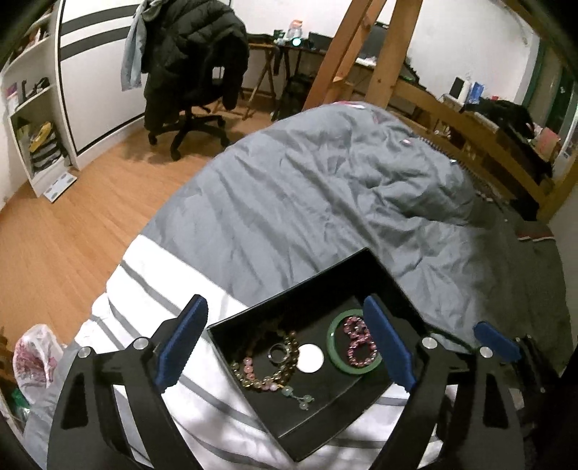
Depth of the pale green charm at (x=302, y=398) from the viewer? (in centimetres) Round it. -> It's about 17 centimetres away.
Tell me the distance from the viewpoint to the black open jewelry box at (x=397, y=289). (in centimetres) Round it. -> Approximately 20 centimetres.
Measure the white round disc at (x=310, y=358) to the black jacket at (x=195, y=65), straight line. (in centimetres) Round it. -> It comes to 119 centimetres.
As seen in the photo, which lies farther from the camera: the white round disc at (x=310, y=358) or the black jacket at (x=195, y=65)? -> The black jacket is deeper.
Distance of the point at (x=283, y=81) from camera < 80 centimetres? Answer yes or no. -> no
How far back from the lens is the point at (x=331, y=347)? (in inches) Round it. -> 8 inches or so.
